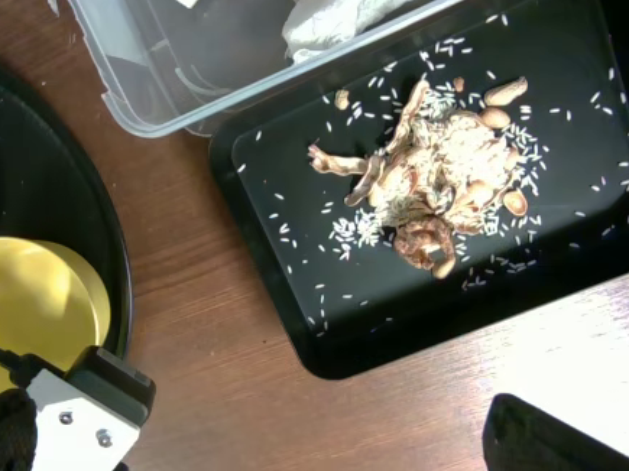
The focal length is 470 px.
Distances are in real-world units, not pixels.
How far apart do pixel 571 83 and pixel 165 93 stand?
26.2cm

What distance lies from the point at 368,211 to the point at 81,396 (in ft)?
0.714

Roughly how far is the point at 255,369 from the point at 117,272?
12.9cm

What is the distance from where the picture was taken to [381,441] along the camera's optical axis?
379 millimetres

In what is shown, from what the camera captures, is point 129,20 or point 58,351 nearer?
point 129,20

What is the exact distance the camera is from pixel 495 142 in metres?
0.323

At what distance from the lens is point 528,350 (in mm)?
367

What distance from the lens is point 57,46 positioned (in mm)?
306

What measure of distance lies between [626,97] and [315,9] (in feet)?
0.686

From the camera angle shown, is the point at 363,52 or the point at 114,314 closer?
the point at 363,52

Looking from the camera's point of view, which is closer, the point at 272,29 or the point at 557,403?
the point at 272,29

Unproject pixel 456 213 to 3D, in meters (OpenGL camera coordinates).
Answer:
(0.093, 0.015, -0.329)

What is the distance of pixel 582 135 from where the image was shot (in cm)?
33.2

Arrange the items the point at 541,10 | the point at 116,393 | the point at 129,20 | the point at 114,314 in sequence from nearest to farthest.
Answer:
the point at 116,393 < the point at 129,20 < the point at 541,10 < the point at 114,314

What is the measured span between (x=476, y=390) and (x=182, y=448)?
0.239m

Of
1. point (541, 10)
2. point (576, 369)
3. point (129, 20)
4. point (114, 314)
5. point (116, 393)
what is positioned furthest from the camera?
point (576, 369)

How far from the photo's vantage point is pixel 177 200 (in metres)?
0.332

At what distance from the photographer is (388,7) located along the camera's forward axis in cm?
28.7

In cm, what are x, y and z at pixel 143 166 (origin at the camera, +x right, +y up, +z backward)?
(-12.3, 4.9, -32.6)

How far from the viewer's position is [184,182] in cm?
32.9

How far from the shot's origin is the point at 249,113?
0.311 m

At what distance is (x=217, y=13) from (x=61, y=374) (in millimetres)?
240

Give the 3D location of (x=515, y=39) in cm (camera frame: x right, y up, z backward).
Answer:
(12.6, 12.5, -31.7)
